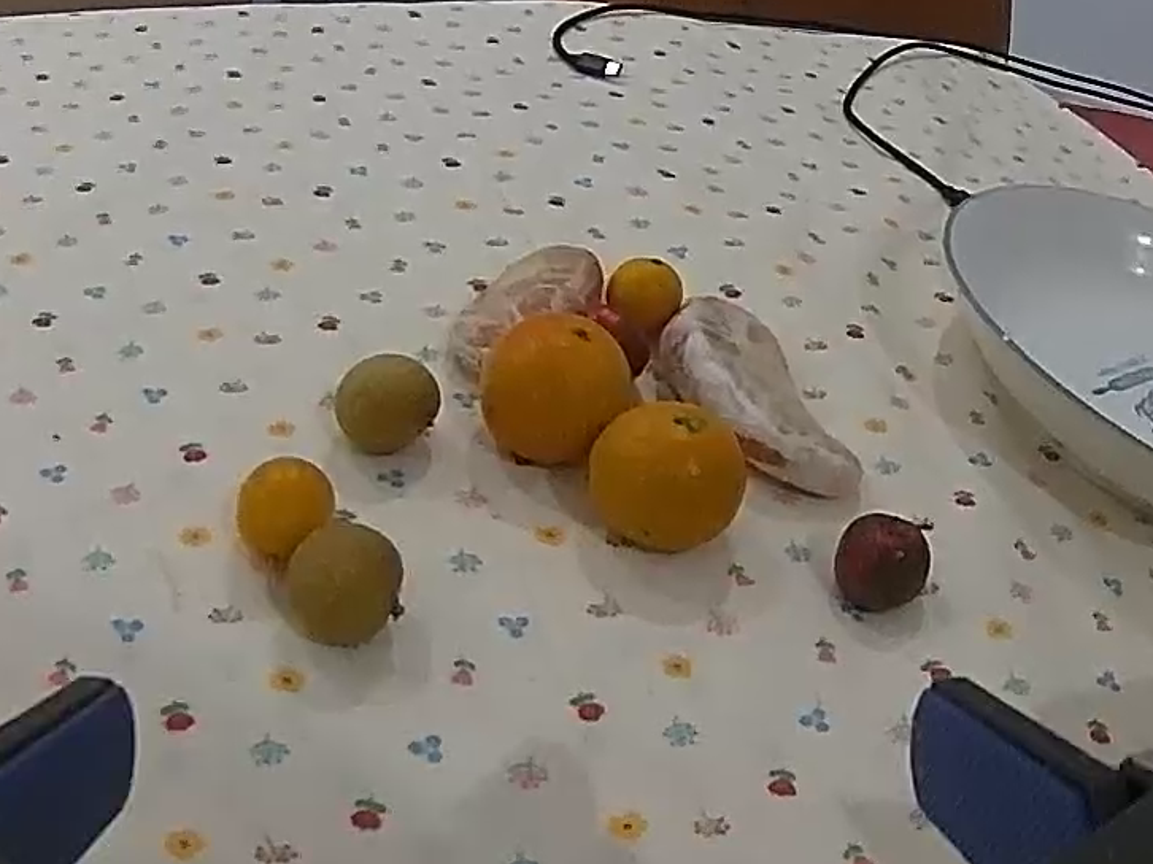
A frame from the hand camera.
How far off is the brownish-green fruit at (x=343, y=577) from whoever took this picture?
a: 129 millimeters
b: 67 millimeters
c: 34 millimeters
d: 250 millimeters
Answer: d
How far from the camera would you say the small orange at (x=555, y=375) is?
a: 306 millimeters
b: 191 millimeters
Answer: a
narrower than 10 millimeters, the brownish-green fruit at (x=343, y=577)?
a: No
b: Yes
Answer: a
So how far is the brownish-green fruit at (x=343, y=577) from the small orange at (x=555, y=375)?
a: 181 millimeters
b: 85 millimeters
Answer: b
